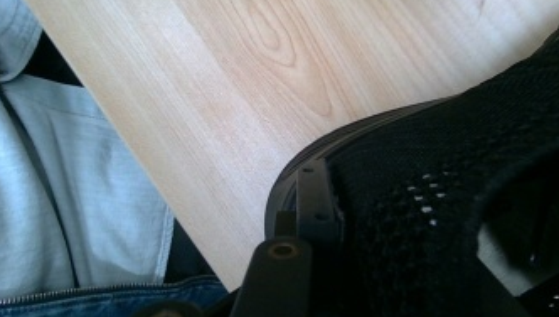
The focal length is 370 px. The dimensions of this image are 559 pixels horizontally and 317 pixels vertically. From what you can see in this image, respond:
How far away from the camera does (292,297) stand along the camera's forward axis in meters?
0.06

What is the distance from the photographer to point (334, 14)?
0.691 ft

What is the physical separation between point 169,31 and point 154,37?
0.036 feet

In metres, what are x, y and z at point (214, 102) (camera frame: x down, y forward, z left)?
(-0.035, 0.231, 0.040)

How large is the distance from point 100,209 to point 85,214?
1.2 centimetres

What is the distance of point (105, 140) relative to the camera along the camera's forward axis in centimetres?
32.2

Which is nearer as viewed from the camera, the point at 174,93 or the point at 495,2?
the point at 495,2

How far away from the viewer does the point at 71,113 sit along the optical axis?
1.055ft

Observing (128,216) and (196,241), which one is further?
(128,216)

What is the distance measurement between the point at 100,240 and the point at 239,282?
147mm

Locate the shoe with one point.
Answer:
(492, 214)

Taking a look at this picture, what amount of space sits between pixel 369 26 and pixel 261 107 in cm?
7.8

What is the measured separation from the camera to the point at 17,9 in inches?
13.05

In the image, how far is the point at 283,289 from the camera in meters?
0.06

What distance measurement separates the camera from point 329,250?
3.17 inches

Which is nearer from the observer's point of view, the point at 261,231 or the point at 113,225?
the point at 261,231

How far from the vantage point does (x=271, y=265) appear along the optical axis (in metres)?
0.07

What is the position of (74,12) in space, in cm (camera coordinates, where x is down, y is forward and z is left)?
(-9.4, 24.6, 13.1)
